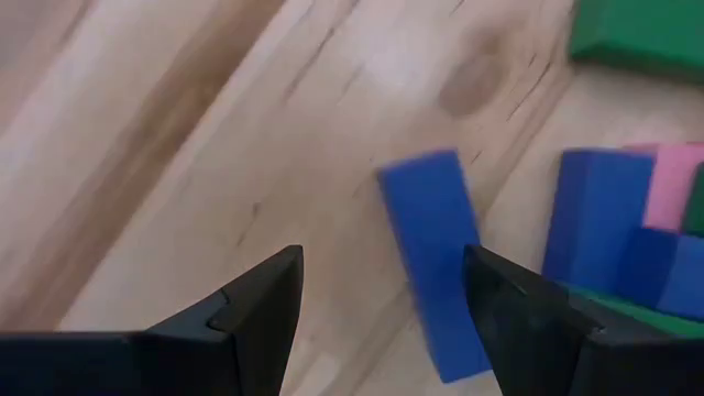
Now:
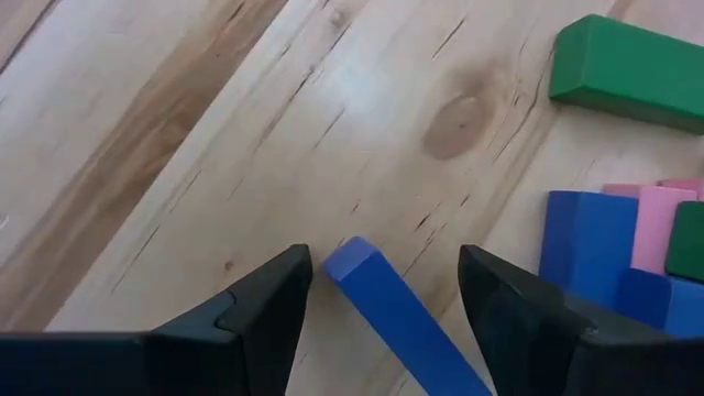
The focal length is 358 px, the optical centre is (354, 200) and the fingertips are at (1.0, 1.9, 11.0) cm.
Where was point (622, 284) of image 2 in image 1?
[632, 241]
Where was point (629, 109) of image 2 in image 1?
[654, 67]
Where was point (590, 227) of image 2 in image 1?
[602, 183]
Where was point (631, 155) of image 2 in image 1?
[655, 115]
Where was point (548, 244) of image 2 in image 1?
[560, 201]
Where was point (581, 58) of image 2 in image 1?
[599, 14]
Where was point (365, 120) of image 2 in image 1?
[383, 79]
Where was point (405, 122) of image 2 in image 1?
[421, 81]
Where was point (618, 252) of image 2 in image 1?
[630, 210]
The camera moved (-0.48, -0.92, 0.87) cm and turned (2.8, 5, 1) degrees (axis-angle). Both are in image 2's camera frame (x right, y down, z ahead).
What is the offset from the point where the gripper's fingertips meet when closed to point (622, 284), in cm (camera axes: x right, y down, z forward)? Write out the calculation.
Same point in image 1: (632, 241)
Lens distortion: small
With the camera's turn undone = (632, 241) rotated by (-2.8, -5, -1) degrees = (587, 251)
Shift in x = 587 - 622 = -35 px
Pixels from centre = 587 - 354 = 233 px
Depth = (focal length * move right - pixels from centre * move ahead) / shift = (358 * (-0.48) - 233 * 0.87) / (-35) = (-171.84 - 202.71) / (-35) = -374.55 / (-35) = 10.7 cm
Right of the camera = (x - centre x) * depth / focal length = (622 - 354) * 10.7 / 358 = 8.0 cm
Down from the camera = (y - centre y) * depth / focal length = (284 - 200) * 10.7 / 358 = 2.5 cm
Offset = (right, down, depth) - fingertips = (8.0, 2.5, 10.7) - (1.0, 1.9, 11.0) = (7.0, 0.6, -0.3) cm
Is that point where the fingertips would close? no
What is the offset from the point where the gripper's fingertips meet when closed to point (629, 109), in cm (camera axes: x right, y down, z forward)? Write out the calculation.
Same point in image 1: (654, 67)
Lens distortion: small
With the camera's turn undone = (654, 67) rotated by (-2.8, -5, -1) degrees = (598, 90)
Shift in x = 598 - 629 = -31 px
Pixels from centre = 598 - 354 = 244 px
Depth = (focal length * move right - pixels from centre * move ahead) / shift = (358 * (-0.48) - 244 * 0.87) / (-31) = (-171.84 - 212.28) / (-31) = -384.12 / (-31) = 12.4 cm
Right of the camera ≈ 9.7 cm
Down from the camera ≈ -3.2 cm
Offset = (right, down, depth) - fingertips = (9.7, -3.2, 12.4) - (1.0, 1.9, 11.0) = (8.7, -5.1, 1.4) cm
Is that point where the fingertips would close? no
